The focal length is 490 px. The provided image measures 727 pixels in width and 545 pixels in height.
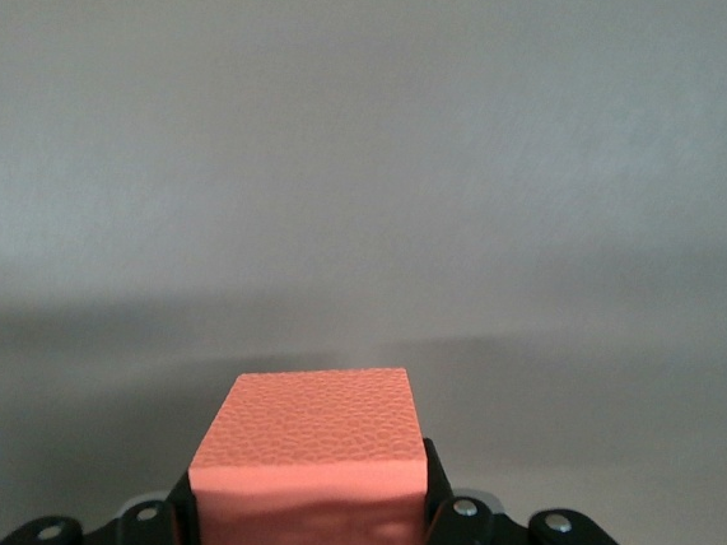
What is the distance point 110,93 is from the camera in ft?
0.882

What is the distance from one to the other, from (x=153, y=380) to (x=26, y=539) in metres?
0.190

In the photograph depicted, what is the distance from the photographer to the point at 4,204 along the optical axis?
0.899 feet

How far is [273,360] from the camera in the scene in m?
0.280

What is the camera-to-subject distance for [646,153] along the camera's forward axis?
26.9cm

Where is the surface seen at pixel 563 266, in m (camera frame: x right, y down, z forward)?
(0.110, -0.003, 0.274)

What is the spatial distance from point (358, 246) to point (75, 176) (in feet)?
0.539

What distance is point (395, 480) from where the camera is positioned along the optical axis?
0.402 ft

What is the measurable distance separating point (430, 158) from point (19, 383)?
271mm

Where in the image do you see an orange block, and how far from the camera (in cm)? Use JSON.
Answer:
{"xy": [310, 460], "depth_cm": 12.3}

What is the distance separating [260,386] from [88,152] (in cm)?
19.1

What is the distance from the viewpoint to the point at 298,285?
0.276 meters

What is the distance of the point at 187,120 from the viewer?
270mm

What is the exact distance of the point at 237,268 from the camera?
0.905 feet

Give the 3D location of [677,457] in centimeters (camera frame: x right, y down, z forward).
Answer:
(17.9, 10.5, 28.0)
